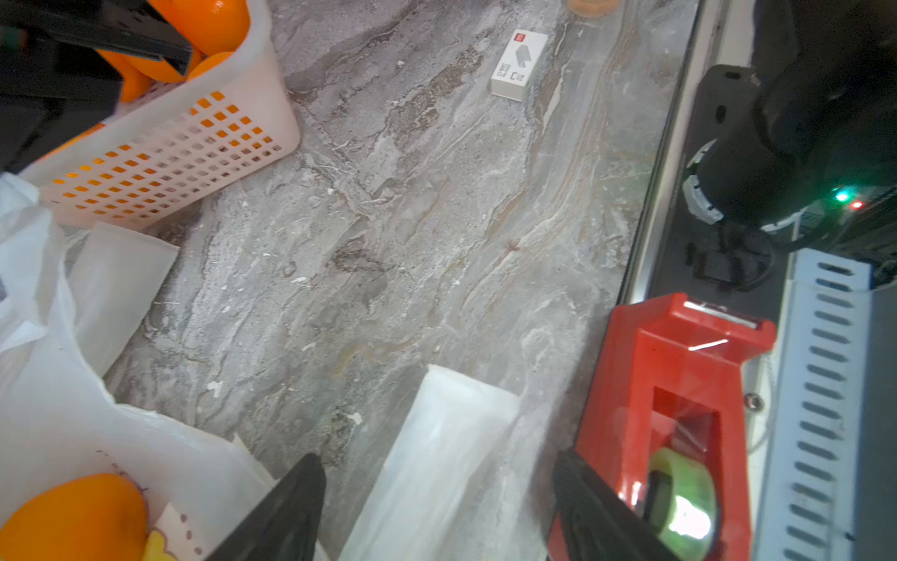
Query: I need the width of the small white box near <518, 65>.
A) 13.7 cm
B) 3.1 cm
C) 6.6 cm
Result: B
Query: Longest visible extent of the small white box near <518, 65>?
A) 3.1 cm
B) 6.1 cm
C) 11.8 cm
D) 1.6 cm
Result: B
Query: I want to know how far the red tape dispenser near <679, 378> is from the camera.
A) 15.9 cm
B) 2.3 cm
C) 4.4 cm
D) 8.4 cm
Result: A
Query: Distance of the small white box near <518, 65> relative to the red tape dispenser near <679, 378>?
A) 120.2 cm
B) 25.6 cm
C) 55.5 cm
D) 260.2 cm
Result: B
